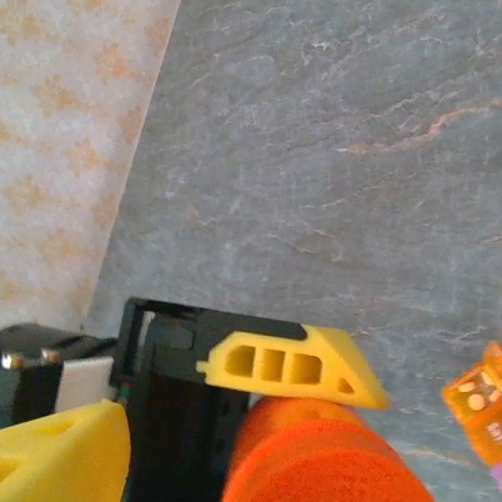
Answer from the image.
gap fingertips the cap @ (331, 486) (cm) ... 1.7
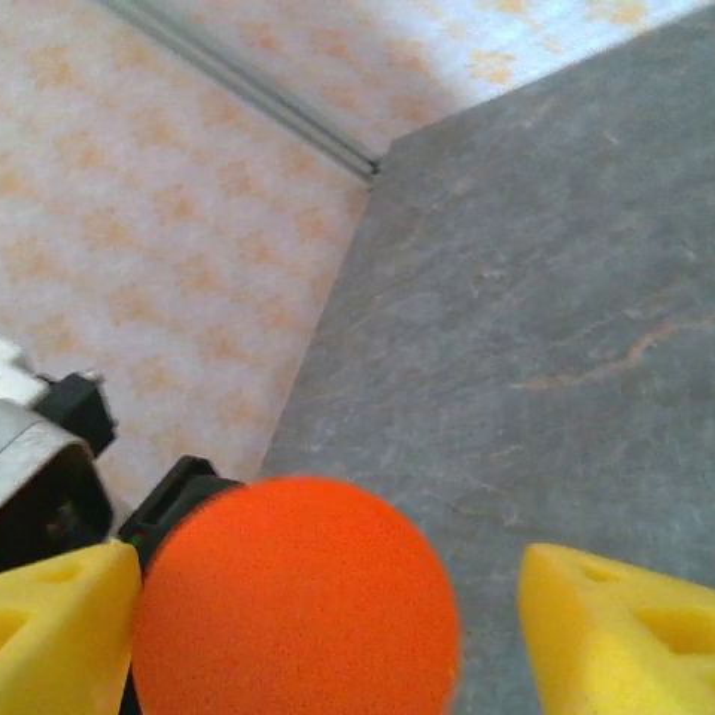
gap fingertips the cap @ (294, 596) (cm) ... 0.8
